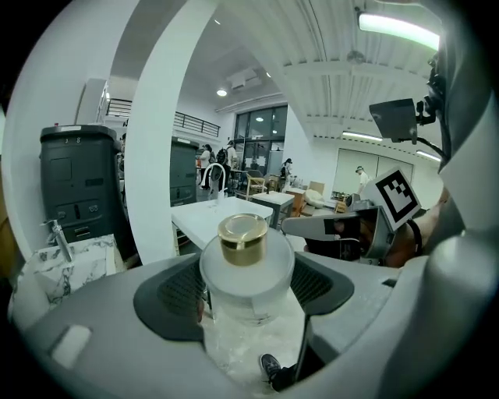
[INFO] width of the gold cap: 2.4 cm
